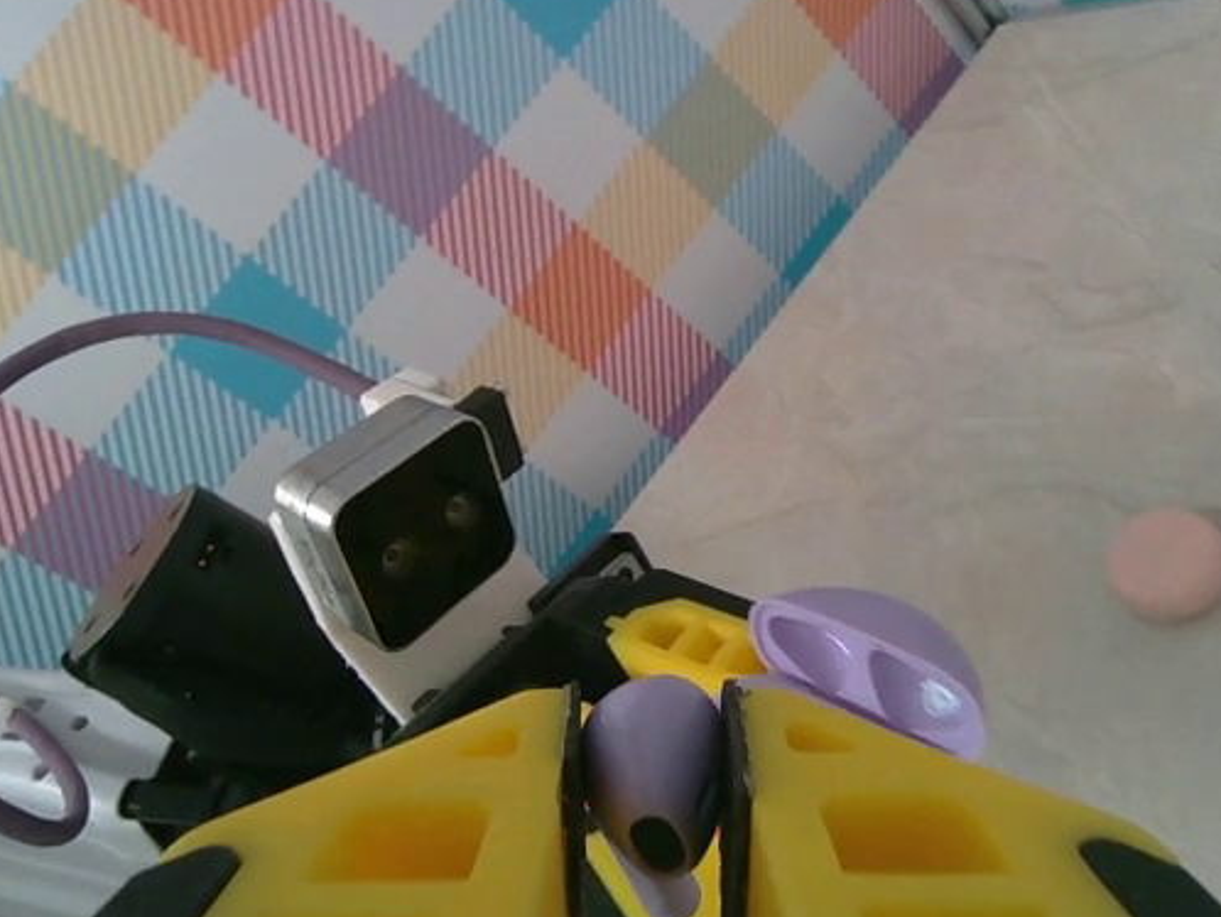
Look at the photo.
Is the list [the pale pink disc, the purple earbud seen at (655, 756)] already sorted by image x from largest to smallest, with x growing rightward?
Yes.

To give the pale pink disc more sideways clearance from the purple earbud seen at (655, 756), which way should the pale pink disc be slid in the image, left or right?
Right.

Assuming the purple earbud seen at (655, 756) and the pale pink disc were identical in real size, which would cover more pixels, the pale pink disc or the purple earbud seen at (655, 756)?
The purple earbud.

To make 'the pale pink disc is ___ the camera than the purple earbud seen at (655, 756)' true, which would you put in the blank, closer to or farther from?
Farther from.

